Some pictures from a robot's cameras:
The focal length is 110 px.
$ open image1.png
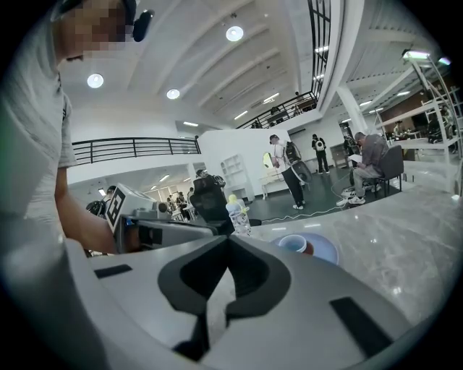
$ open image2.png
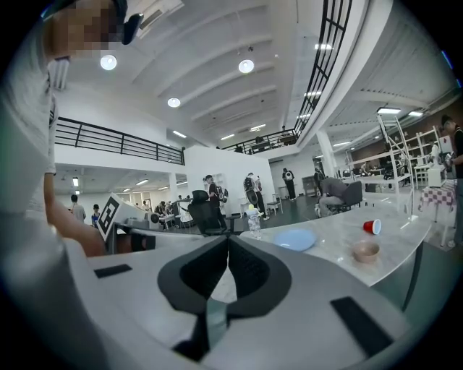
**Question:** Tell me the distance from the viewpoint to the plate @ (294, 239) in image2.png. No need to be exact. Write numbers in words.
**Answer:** Fifty-six centimetres.

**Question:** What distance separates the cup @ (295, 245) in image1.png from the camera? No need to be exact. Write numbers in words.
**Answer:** Twenty-eight centimetres.

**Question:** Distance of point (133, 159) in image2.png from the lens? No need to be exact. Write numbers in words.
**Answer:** Three hundred seven centimetres.

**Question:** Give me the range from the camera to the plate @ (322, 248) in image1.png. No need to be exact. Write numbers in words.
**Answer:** Twenty-five centimetres.

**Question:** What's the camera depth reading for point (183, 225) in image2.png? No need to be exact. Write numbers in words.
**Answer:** Three hundred seventy-three centimetres.

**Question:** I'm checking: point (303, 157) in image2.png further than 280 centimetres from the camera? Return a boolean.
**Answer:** True

